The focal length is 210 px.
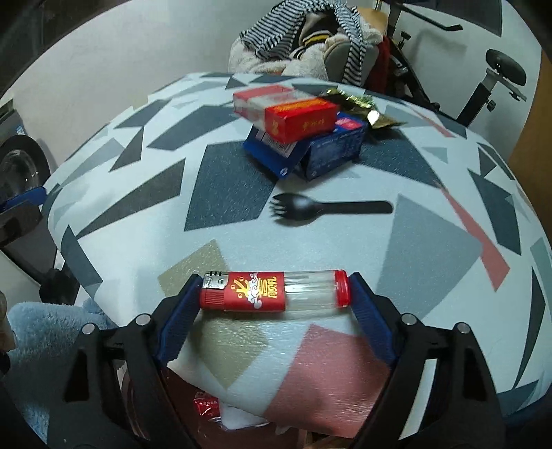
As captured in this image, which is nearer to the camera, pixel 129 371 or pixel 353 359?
pixel 129 371

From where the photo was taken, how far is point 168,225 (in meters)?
0.160

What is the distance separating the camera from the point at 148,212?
0.555ft

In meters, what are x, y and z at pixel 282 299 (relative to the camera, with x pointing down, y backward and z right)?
(0.040, -0.105, 0.003)

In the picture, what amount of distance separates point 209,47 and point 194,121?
35.23 inches

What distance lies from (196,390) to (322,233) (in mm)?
137

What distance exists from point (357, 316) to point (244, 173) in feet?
0.511

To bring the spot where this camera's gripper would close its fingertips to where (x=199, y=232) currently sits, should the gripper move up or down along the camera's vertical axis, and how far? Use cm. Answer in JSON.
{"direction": "up", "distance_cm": 2.8}

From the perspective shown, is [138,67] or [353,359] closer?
[353,359]

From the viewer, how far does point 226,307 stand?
0.105 metres

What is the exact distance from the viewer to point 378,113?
0.247 m

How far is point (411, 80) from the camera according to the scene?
70.2 centimetres

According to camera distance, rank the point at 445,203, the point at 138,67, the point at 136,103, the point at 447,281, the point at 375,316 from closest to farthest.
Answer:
the point at 375,316 → the point at 447,281 → the point at 445,203 → the point at 136,103 → the point at 138,67

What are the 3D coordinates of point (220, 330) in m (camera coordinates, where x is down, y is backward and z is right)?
(0.064, -0.110, -0.033)

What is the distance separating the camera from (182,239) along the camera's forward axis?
15.1cm

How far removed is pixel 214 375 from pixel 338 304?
8.3 centimetres

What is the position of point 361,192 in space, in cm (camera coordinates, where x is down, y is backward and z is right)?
(-2.6, -17.7, 7.6)

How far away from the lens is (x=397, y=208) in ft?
0.542

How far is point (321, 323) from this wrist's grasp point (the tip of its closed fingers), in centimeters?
3.8

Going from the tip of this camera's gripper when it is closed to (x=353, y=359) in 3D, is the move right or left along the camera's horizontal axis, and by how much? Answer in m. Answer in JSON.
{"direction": "right", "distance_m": 0.042}

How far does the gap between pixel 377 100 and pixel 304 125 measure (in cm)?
33.8

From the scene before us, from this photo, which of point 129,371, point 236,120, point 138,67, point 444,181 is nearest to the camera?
point 129,371

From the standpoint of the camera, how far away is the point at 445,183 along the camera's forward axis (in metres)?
0.188

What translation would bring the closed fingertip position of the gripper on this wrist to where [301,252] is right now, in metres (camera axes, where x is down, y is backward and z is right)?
(-0.016, -0.013, 0.016)

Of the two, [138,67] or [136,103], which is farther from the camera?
[138,67]

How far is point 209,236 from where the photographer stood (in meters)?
0.152

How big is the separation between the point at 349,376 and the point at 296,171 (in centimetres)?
17.1
